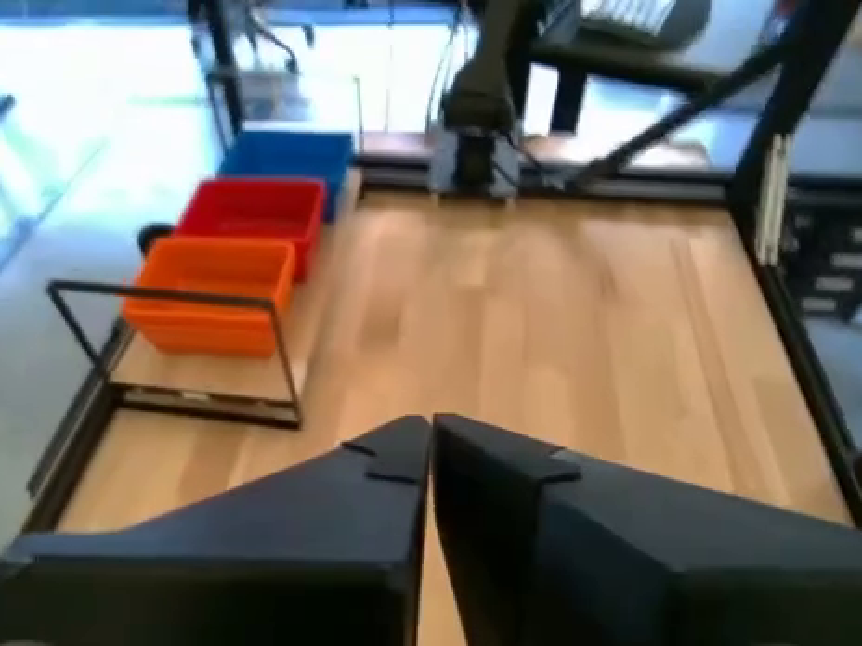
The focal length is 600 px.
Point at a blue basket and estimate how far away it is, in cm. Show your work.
Location: (266, 155)
Opposite edges: (231, 148), (344, 179)
Size in pixels = sqrt((344 - 231)**2 + (179 - 148)**2) = 117 px
Real size ~ 16.4 cm
Depth = focal length * real size / size in pixels = 600 * 16.4 / 117 = 84.1 cm
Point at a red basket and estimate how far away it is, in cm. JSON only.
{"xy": [242, 206], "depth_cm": 73.2}
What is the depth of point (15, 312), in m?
1.90
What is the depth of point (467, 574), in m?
0.08
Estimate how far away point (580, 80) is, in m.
1.06
